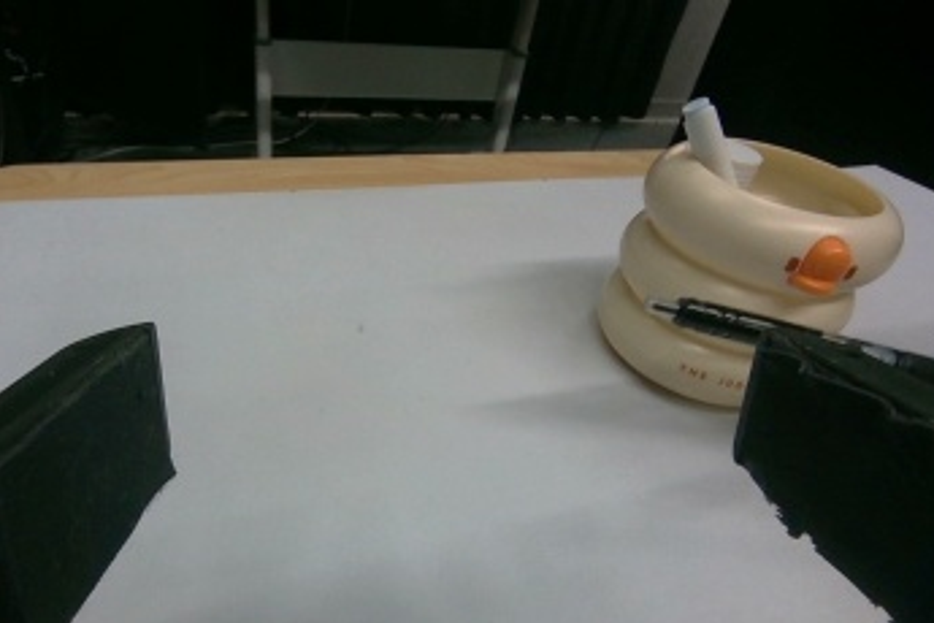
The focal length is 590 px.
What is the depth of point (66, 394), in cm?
6.7
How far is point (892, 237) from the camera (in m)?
0.227
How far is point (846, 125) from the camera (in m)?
1.075
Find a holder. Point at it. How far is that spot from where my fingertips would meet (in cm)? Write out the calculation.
Where the fingertips would meet: at (445, 365), depth ~ 11.4 cm
Holder: at (756, 272), depth ~ 22.8 cm
Ahead = object depth - fingertip depth = 22.8 - 11.4 = 11.4 cm
Right of the fingertips ~ 13.1 cm
Down from the fingertips ~ -2.9 cm
Straight-line distance = sqrt(ahead**2 + right**2 + down**2) = sqrt(11.4**2 + 13.1**2 + (-2.9)**2) = 17.6 cm
